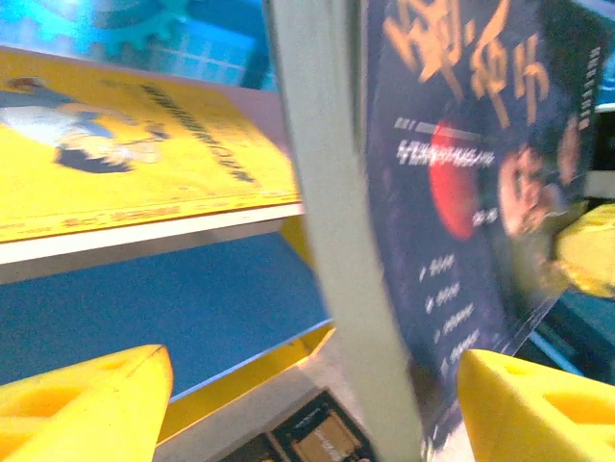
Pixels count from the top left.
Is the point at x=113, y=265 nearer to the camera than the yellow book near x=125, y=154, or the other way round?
the yellow book near x=125, y=154

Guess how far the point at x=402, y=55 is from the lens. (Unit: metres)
0.097 m

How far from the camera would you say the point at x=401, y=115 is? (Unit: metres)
0.097 m

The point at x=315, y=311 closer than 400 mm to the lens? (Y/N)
N

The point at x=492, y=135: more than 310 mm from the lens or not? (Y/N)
N

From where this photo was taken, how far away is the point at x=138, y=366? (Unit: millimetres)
78 mm

